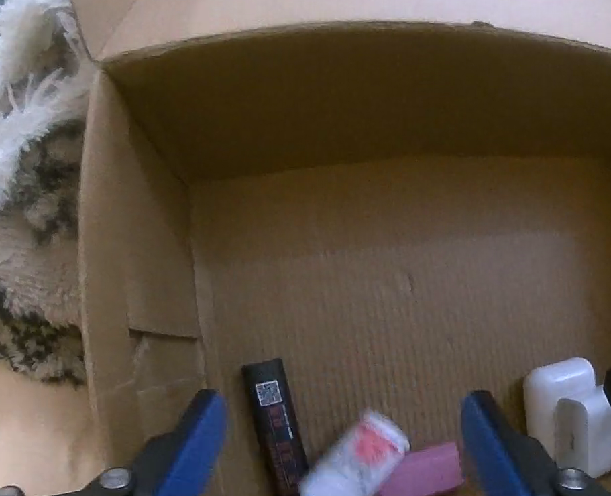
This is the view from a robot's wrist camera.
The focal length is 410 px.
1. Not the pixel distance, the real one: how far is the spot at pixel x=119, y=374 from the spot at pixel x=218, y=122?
About 0.100 meters
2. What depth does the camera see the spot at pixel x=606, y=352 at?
About 0.185 meters
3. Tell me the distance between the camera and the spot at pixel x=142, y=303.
About 0.131 meters
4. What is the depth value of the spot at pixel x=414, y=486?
About 0.161 meters
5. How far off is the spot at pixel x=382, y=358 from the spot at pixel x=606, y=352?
About 0.136 meters
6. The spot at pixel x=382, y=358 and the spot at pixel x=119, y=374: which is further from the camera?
The spot at pixel x=382, y=358
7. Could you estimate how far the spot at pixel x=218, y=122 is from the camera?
About 0.156 meters
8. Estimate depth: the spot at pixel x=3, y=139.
About 0.163 meters
